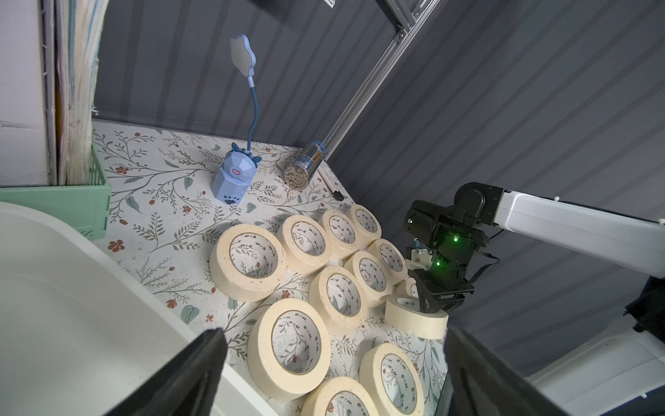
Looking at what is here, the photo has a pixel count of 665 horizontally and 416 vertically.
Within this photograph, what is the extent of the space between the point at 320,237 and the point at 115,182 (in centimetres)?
35.6

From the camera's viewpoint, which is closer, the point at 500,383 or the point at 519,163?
the point at 500,383

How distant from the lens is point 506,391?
63 mm

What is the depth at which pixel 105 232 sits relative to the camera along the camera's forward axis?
0.293 metres

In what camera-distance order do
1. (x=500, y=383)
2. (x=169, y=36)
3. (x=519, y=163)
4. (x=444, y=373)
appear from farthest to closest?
(x=519, y=163), (x=444, y=373), (x=169, y=36), (x=500, y=383)

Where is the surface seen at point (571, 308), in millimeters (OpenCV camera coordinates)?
(577, 227, 561)

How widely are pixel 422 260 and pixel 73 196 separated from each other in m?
0.522

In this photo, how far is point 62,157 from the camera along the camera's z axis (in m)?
0.244

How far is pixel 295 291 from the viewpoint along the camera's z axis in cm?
42.1

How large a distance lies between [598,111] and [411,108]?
41.5 cm

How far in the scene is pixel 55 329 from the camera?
0.745 feet

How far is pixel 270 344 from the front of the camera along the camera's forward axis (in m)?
0.307

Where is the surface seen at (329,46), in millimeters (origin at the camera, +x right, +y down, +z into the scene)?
(-7, -395, 610)

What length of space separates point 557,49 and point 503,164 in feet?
0.836

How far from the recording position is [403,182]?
784 millimetres

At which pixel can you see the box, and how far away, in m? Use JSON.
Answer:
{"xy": [72, 288], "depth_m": 0.227}

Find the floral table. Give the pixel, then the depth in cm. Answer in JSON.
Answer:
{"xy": [162, 187], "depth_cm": 39.3}

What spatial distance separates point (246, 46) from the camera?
1.101 feet

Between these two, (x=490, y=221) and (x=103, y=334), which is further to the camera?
(x=490, y=221)
